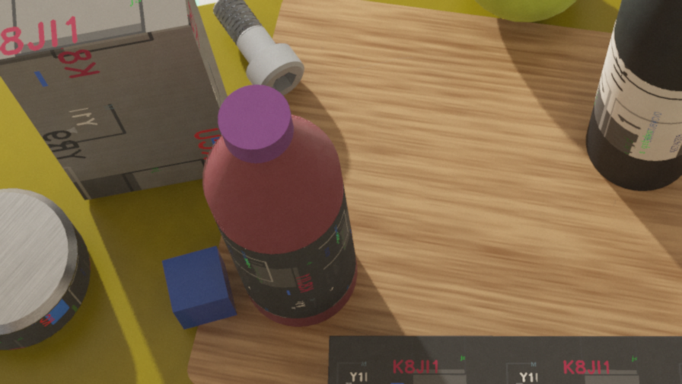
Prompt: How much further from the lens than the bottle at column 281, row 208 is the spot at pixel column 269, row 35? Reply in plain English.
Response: 18.2 centimeters more distance.

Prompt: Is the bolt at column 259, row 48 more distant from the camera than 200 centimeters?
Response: no

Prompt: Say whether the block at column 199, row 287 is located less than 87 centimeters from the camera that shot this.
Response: yes

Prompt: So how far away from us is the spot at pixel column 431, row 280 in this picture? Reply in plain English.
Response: It's 64.0 centimeters away.

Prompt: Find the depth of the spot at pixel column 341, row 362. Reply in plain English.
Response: Depth: 58.8 centimeters.

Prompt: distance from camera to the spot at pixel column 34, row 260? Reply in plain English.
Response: Estimated at 62.6 centimeters.

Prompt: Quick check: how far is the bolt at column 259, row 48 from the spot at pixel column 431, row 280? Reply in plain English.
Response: My estimate is 16.8 centimeters.

